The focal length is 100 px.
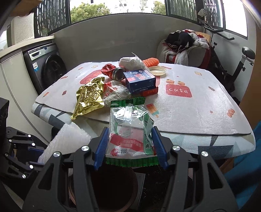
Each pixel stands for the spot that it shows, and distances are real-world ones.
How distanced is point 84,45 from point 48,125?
3.350ft

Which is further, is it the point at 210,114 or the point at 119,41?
the point at 119,41

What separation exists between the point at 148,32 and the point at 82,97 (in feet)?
4.154

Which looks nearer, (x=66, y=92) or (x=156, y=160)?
(x=156, y=160)

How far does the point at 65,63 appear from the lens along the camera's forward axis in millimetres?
1075

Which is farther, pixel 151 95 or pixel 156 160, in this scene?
pixel 151 95

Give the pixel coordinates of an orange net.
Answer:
(151, 62)

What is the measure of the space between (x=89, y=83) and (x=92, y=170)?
11.29 inches

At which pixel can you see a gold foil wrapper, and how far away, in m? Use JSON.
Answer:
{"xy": [90, 96], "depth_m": 0.267}

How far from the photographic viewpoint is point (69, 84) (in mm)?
453

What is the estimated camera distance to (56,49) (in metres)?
0.872

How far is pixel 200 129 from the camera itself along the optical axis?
0.192 m

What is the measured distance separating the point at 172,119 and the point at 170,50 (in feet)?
3.614

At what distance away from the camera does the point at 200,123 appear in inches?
8.04

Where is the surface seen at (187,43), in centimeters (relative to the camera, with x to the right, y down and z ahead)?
(56.1, -60.7, 73.5)

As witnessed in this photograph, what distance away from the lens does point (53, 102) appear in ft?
1.102

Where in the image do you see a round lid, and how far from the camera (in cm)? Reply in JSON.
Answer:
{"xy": [157, 71], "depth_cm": 46.4}

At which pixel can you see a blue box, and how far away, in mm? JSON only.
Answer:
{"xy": [140, 80], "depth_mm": 270}

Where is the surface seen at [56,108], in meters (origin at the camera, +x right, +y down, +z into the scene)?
(-0.280, 0.015, 0.304)

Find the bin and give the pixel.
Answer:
[112,190]

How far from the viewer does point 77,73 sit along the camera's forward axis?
0.556m

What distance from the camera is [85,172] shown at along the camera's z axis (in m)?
0.051

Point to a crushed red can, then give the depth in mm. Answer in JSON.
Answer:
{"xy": [112, 72], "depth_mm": 338}
